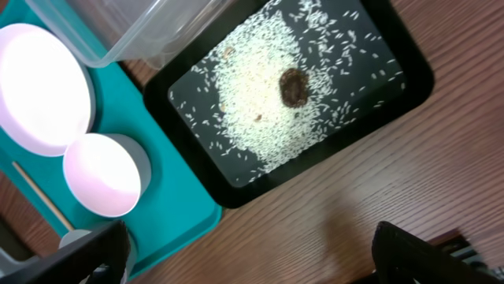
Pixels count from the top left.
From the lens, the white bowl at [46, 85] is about 37.0 centimetres away.
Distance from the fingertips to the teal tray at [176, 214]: 32.5 centimetres.
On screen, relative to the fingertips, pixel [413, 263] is lower.
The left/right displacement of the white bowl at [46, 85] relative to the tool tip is 30.1 centimetres left.
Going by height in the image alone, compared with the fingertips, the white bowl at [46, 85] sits higher.
